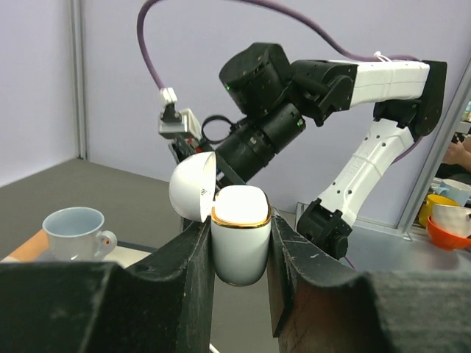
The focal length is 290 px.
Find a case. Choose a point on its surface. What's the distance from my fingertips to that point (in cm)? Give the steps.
Where the fingertips would meet: pixel (241, 214), depth ≈ 14.9 cm
Case: pixel (241, 238), depth ≈ 10.6 cm
Forward = object depth - fingertip depth = 10.6 - 14.9 = -4.3 cm
Right of the fingertips ≈ 0.0 cm
Down from the fingertips ≈ 0.4 cm
Total distance = sqrt(forward^2 + right^2 + down^2) = sqrt((-4.3)^2 + 0.0^2 + 0.4^2) = 4.3 cm
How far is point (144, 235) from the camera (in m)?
0.605
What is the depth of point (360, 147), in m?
0.512
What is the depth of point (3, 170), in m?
0.711
